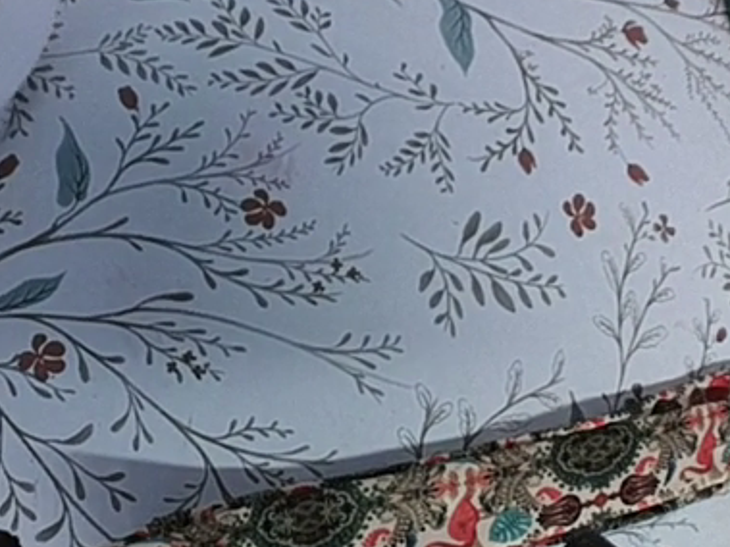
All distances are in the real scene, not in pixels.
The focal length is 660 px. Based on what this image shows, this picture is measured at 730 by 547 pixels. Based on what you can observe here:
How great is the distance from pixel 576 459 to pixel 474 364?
52 millimetres

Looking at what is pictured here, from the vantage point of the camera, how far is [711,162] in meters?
0.286

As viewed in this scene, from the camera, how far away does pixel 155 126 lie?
22.0 centimetres

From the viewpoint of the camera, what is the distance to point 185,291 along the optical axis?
0.212 m

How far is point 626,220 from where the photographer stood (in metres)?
0.264

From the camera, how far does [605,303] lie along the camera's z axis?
0.834ft

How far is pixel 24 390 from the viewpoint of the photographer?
0.192 meters

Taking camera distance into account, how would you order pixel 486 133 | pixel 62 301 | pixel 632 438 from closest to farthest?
1. pixel 62 301
2. pixel 632 438
3. pixel 486 133

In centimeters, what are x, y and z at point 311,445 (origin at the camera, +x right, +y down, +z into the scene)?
(-1.7, 5.8, 21.4)

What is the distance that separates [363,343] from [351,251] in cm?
3.2

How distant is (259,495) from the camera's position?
20.2cm

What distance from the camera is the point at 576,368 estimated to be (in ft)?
0.805

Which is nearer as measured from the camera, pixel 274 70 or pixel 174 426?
pixel 174 426

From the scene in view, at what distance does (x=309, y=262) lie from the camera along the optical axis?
0.225 m

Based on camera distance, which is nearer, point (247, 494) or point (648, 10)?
point (247, 494)

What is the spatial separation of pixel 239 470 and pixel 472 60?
7.17 inches

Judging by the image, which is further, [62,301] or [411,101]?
[411,101]

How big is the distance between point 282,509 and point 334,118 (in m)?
0.138

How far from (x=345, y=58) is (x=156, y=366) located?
134 mm

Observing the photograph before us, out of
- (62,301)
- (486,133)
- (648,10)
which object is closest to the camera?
(62,301)

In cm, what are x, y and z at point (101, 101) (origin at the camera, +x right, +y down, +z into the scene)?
(-9.4, -6.2, 21.6)

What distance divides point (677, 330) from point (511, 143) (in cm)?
10.8

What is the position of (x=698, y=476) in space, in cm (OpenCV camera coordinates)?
(13.6, 8.2, 23.7)
